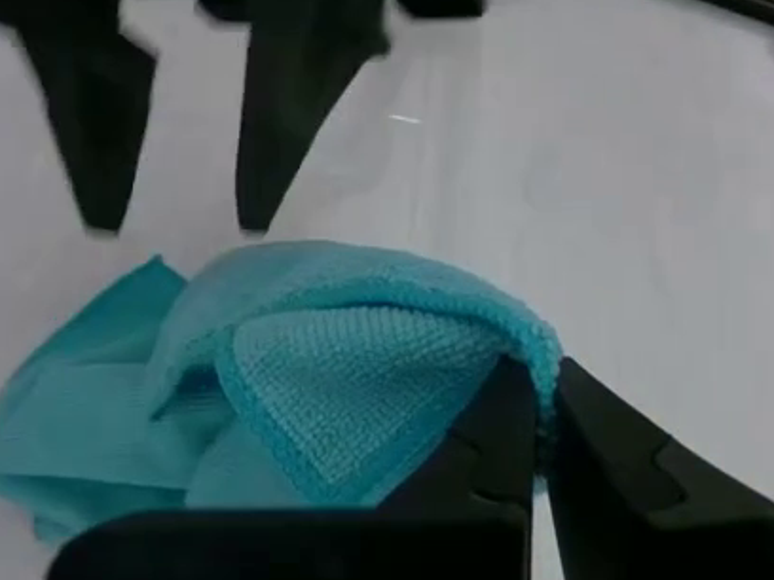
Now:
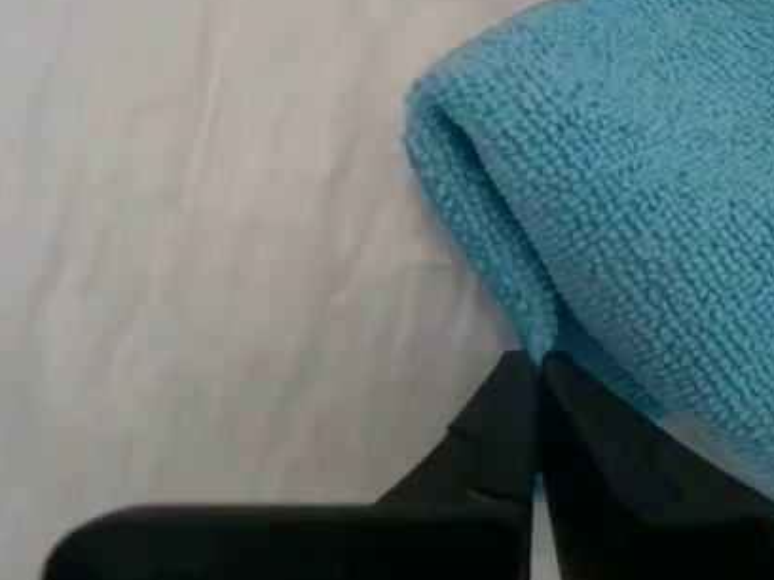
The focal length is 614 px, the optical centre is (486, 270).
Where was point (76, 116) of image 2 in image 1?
out of view
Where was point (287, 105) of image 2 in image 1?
out of view
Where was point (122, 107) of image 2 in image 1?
out of view
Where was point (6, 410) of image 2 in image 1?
out of view
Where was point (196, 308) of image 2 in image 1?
out of view
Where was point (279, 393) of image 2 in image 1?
out of view
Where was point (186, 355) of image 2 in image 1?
out of view
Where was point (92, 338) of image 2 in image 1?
out of view
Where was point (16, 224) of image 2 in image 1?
out of view
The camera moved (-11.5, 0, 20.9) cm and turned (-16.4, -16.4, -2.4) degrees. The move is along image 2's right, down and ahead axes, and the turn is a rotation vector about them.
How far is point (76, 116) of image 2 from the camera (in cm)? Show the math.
Same point in image 1: out of view, so can't triangulate
Estimated depth ≈ 11.9 cm
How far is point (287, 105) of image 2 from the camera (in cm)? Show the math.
Same point in image 1: out of view, so can't triangulate
Estimated depth ≈ 12.2 cm
